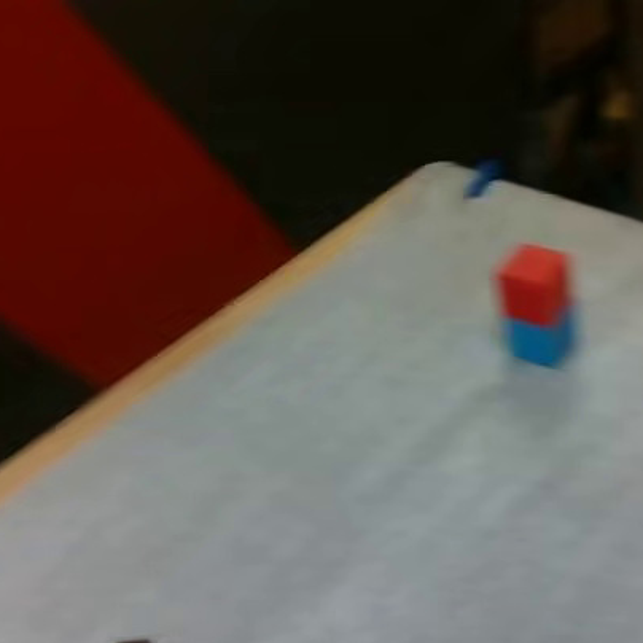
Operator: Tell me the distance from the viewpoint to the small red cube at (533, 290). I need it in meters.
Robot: 0.666 meters.
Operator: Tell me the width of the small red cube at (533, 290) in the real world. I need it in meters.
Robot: 0.049 meters.
